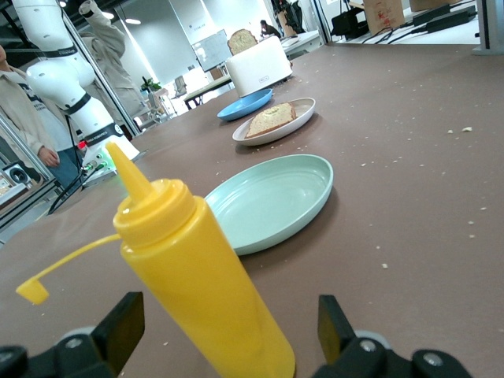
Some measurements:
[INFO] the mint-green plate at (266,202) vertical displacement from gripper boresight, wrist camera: 1.5 cm up
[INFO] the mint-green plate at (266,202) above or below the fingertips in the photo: above
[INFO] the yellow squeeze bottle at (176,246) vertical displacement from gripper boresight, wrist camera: 3.9 cm up
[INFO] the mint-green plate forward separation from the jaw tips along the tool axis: 24.5 cm
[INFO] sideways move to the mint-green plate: 2.9 cm to the right
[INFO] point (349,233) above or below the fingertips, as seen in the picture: above
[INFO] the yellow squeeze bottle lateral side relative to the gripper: left
